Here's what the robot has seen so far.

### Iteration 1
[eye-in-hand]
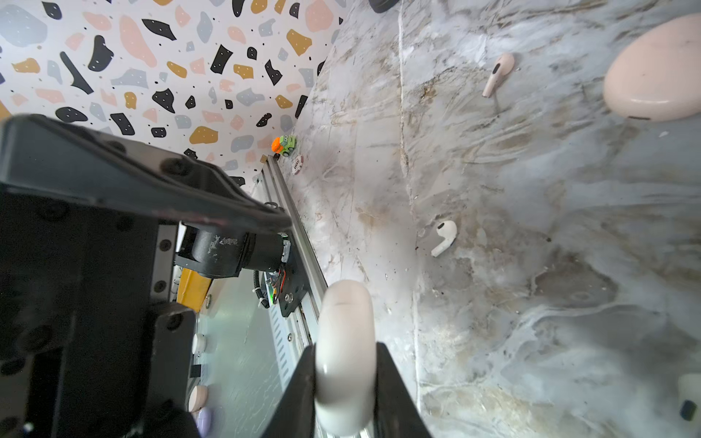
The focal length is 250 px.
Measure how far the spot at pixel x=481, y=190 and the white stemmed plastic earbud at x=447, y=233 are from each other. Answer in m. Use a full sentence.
The distance separating the spot at pixel x=481, y=190 and the white stemmed plastic earbud at x=447, y=233 is roughly 0.04 metres.


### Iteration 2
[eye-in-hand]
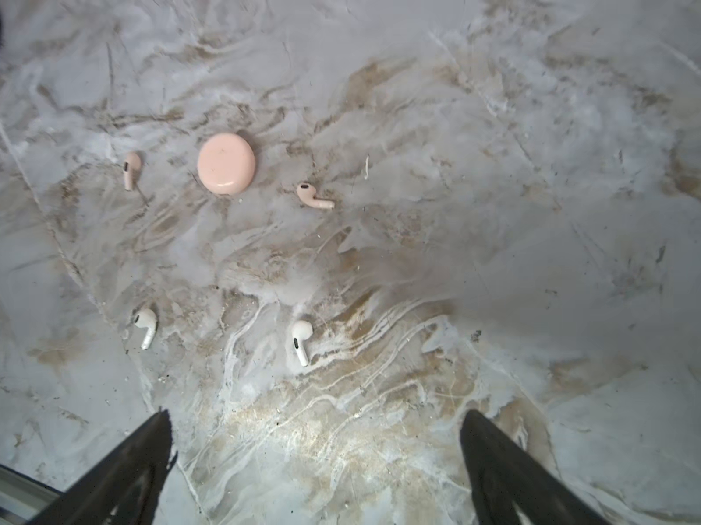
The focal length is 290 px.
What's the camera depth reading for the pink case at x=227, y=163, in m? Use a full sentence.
The depth of the pink case at x=227, y=163 is 0.23 metres.

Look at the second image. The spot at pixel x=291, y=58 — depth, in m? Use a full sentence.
The spot at pixel x=291, y=58 sits 0.26 metres from the camera.

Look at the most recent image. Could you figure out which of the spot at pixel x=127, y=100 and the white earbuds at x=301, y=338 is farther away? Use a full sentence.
Checking the spot at pixel x=127, y=100 against the white earbuds at x=301, y=338, the farther from the camera turns out to be the spot at pixel x=127, y=100.


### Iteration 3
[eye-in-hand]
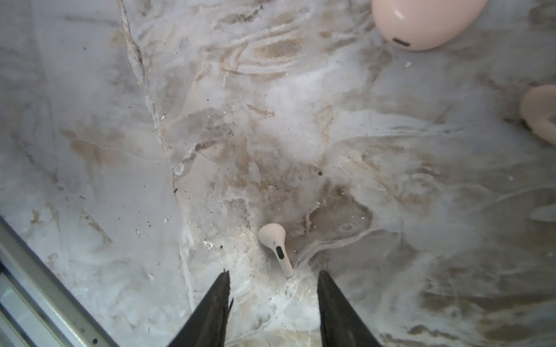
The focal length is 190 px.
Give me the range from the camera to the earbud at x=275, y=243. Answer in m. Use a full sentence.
The camera is separated from the earbud at x=275, y=243 by 0.11 metres.

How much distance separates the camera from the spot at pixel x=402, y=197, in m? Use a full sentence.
Along the camera's viewing axis, the spot at pixel x=402, y=197 is 0.11 metres out.

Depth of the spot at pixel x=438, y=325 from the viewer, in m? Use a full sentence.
Looking through the camera, the spot at pixel x=438, y=325 is about 0.11 metres away.

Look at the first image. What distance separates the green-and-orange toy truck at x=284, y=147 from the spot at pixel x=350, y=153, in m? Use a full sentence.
The green-and-orange toy truck at x=284, y=147 and the spot at pixel x=350, y=153 are 0.22 metres apart.

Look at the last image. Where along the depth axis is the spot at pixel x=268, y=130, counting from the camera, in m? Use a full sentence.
The spot at pixel x=268, y=130 is at a depth of 0.12 metres.

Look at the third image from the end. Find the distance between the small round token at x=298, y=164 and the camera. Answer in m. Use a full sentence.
The depth of the small round token at x=298, y=164 is 0.49 metres.

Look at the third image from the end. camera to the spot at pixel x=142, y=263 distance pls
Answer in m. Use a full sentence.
The spot at pixel x=142, y=263 appears at a camera distance of 0.11 metres.

